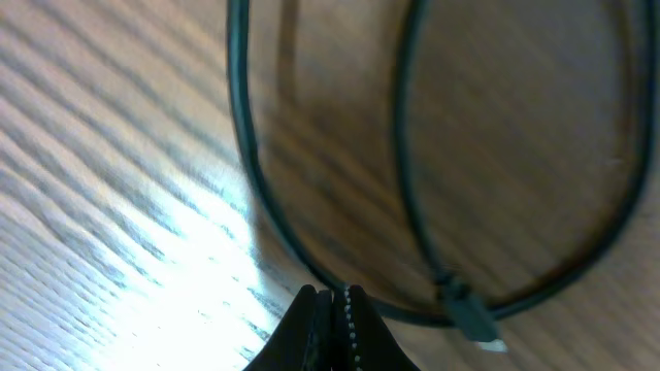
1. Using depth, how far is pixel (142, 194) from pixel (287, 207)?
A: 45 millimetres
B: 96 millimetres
A: 45 millimetres
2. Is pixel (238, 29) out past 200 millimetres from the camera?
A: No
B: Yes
A: No
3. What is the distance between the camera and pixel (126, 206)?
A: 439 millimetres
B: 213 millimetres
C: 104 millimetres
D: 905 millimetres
C: 104 millimetres
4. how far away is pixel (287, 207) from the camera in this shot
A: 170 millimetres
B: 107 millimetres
B: 107 millimetres
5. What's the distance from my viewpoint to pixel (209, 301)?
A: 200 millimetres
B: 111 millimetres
B: 111 millimetres
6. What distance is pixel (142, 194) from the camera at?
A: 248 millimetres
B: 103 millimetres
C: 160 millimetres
B: 103 millimetres
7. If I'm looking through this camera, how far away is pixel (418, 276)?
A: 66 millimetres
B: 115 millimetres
B: 115 millimetres
